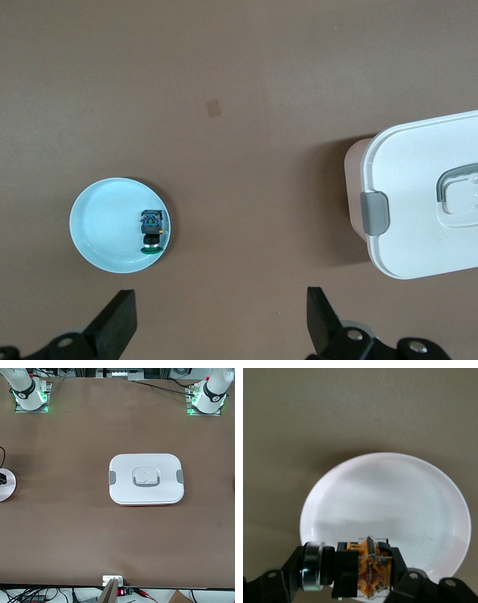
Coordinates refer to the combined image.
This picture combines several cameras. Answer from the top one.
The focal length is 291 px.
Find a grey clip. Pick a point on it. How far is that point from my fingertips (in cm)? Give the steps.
Where the fingertips would meet: pixel (223, 293), depth: about 16.4 cm
Grey clip: pixel (373, 212), depth: about 41.8 cm
Ahead = object depth - fingertip depth = 41.8 - 16.4 = 25.4 cm
Right of the fingertips: about 20.2 cm
Down from the fingertips: about -2.0 cm
Total distance = sqrt(ahead^2 + right^2 + down^2) = sqrt(25.4^2 + 20.2^2 + (-2.0)^2) = 32.5 cm
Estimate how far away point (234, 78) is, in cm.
52.1
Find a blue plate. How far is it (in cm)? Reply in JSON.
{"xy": [105, 233], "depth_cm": 55.0}
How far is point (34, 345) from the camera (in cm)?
58.1
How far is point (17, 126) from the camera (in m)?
0.514
